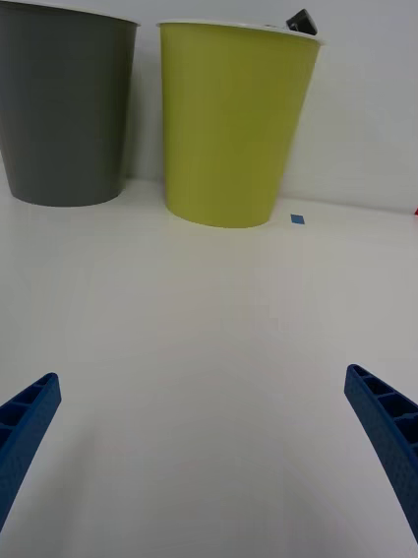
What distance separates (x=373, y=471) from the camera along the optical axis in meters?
0.22

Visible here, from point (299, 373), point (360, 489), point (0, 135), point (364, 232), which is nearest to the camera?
point (360, 489)

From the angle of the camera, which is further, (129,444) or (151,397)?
(151,397)

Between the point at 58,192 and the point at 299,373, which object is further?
the point at 58,192

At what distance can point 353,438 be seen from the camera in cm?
23.6

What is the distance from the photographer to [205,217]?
508mm

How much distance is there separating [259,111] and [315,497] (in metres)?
0.38

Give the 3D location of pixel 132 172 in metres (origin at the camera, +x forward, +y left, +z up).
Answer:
(0.668, 0.134, 0.186)

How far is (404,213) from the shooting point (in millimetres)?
672

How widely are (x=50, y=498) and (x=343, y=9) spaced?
0.64 meters

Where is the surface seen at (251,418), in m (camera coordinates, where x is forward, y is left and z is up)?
(0.240, -0.026, -0.086)

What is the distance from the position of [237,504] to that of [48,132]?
44.7 centimetres

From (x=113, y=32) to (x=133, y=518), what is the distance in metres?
0.47

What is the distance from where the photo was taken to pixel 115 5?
0.54 metres

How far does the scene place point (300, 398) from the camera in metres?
0.26

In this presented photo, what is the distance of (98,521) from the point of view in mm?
178

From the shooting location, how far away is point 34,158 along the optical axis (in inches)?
18.86

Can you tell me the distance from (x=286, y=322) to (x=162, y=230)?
21.6cm

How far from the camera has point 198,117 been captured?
0.44 m

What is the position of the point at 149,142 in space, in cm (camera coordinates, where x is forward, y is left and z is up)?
(63.7, 10.0, 22.9)

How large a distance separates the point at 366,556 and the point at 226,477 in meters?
0.07

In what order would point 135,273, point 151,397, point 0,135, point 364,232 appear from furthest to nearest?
point 364,232
point 0,135
point 135,273
point 151,397

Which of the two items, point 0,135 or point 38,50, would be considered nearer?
point 38,50
